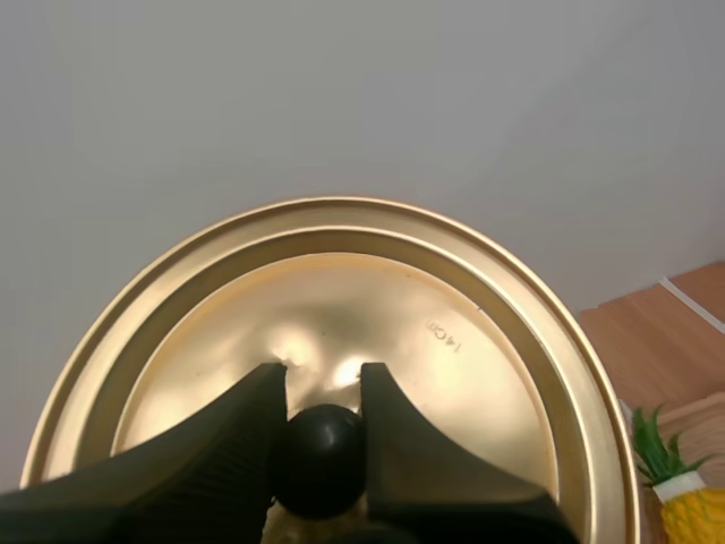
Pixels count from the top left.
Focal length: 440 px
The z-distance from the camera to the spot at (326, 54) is 0.265 m.
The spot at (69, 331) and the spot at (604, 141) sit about 0.464 m from each other.
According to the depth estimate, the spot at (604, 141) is 0.379 m from the camera.
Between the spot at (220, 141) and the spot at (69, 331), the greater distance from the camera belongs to the spot at (69, 331).
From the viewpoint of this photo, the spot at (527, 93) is 0.326 m away.
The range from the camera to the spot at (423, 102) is 0.304 m.
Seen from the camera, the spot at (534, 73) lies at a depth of 0.317 m.
